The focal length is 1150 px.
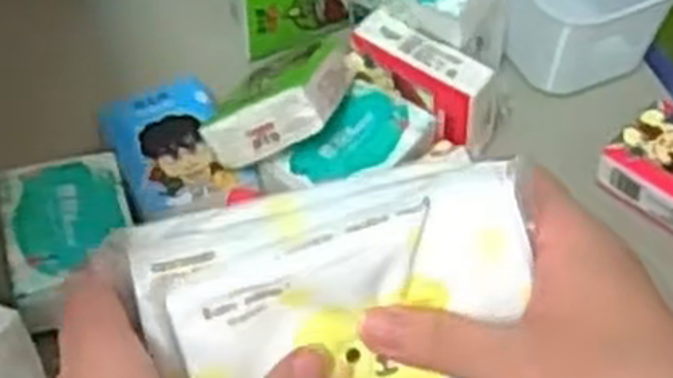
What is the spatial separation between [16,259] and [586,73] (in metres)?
0.300

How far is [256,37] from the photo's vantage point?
2.011 ft

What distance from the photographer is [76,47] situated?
0.674 m

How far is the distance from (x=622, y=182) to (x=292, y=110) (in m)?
0.166

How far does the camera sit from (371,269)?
0.414 meters

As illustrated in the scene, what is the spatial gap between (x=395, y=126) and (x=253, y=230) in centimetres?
14.9

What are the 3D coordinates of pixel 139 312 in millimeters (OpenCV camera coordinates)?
(-66, 42, 406)

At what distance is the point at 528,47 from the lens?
607 millimetres

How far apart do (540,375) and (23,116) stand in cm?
37.6

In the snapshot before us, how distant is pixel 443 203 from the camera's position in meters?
0.416

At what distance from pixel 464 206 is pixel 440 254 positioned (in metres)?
0.021

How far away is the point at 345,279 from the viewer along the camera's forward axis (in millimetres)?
412

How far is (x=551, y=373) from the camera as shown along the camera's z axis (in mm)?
386

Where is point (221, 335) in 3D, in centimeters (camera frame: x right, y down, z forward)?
(-3.9, 5.0, 40.6)

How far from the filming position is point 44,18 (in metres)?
0.670

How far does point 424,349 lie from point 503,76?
22.9cm

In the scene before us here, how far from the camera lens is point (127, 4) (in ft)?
2.258

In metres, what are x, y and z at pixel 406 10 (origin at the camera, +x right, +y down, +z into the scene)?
(0.033, -0.085, 0.547)
